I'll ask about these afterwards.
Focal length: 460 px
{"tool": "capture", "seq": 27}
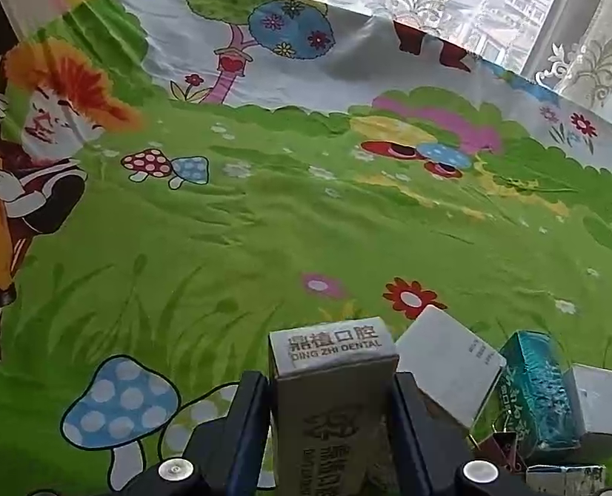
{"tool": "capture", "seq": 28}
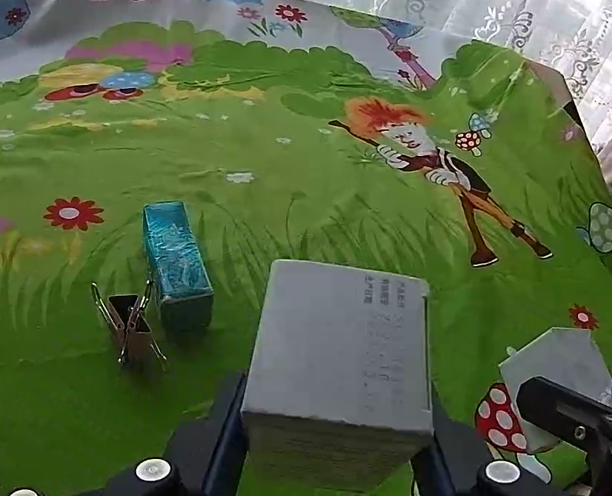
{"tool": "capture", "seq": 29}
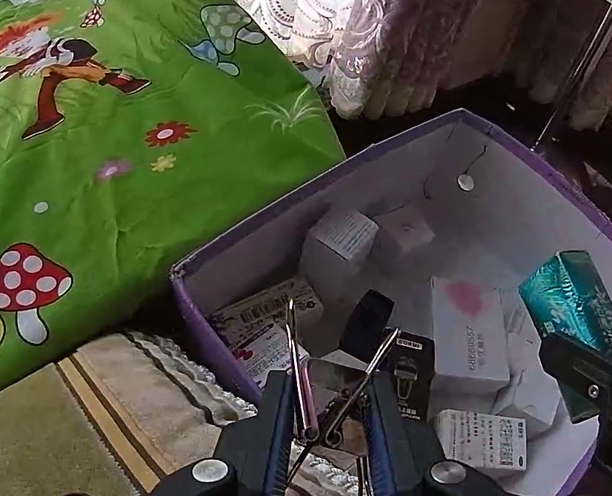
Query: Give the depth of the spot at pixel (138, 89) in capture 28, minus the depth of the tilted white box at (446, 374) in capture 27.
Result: 26.1 cm
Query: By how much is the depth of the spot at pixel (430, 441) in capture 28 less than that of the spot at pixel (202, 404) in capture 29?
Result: 9.5 cm
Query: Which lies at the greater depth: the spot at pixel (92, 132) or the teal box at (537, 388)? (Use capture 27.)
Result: The spot at pixel (92, 132)
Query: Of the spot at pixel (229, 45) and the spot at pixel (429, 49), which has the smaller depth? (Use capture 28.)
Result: The spot at pixel (229, 45)
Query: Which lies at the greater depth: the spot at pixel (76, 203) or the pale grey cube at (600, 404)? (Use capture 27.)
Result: The spot at pixel (76, 203)
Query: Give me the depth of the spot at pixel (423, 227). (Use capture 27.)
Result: 32.3 cm
